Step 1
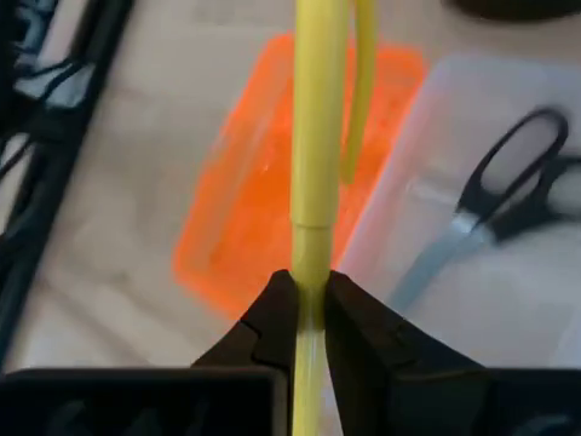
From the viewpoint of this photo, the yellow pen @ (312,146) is 3 inches away.
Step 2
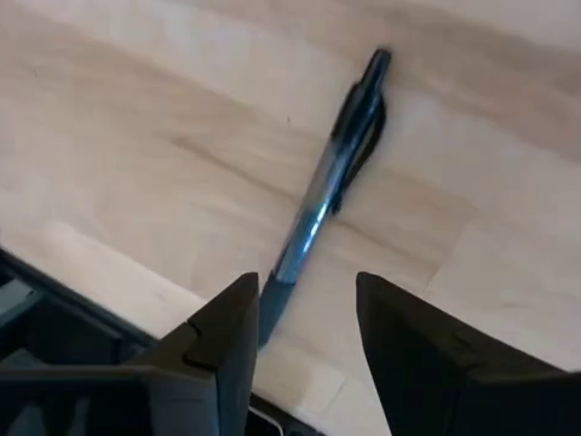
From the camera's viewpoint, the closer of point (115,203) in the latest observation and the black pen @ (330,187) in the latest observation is the black pen @ (330,187) in the latest observation.
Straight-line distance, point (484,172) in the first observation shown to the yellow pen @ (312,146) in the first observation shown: 8 inches.
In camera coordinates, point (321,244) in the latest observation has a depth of 6 inches.
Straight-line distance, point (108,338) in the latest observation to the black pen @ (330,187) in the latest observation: 6 inches.
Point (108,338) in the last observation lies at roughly 9 inches from the camera.
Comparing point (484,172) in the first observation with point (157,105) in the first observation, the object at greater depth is point (157,105) in the first observation.
